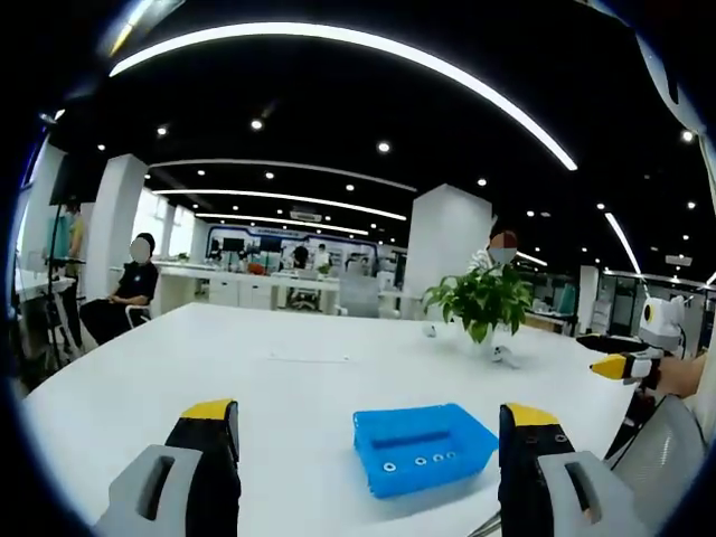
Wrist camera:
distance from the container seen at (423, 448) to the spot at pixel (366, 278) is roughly 234.0 cm
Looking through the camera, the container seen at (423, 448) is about 28.1 cm away.
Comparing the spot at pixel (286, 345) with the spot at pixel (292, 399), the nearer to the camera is the spot at pixel (292, 399).
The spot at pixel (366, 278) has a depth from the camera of 258.8 cm.
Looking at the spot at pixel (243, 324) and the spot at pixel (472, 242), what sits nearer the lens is the spot at pixel (243, 324).
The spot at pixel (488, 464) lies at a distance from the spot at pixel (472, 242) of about 328.7 cm.
